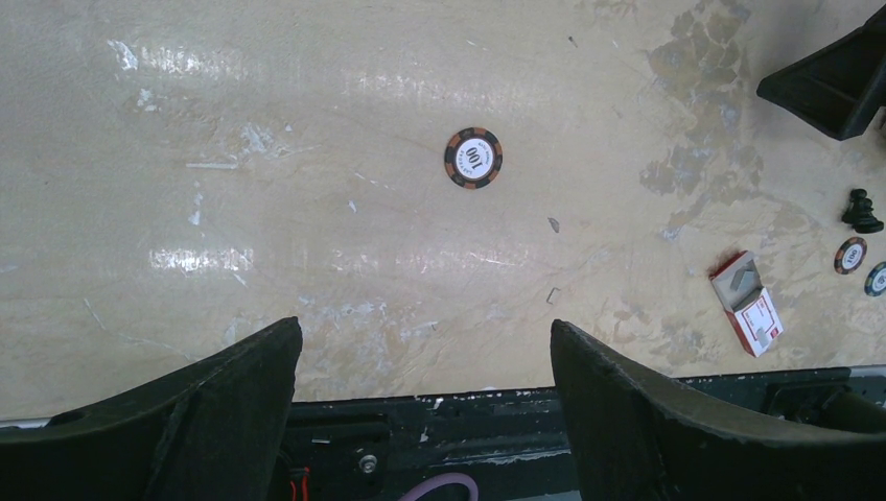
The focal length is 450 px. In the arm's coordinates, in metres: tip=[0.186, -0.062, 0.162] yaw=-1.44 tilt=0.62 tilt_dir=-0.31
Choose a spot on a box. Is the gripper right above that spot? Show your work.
Box: pixel (743, 294)
Going straight down, the gripper lands at: (364, 226)
Offset right in the image ~ 0.345 m
Offset up in the image ~ -0.085 m
Image right, in the arm's axes = (cos(yaw), sin(yaw)) = (cos(-1.44), sin(-1.44)) = (0.130, -0.991)
Image up, in the arm's axes = (-sin(yaw), cos(yaw)) = (0.991, 0.130)
Move = offset right * image right + offset up * image up = 0.345 * (0.130, -0.991) + (-0.085) * (0.991, 0.130) = (-0.039, -0.353) m
New position = tip + move = (0.186, -0.062) + (-0.039, -0.353) = (0.147, -0.415) m
Length of the move = sqrt((-0.039)**2 + (-0.353)**2) = 0.355 m
Lined up (within 0.02 m)? 0.355 >= 0.02, so no
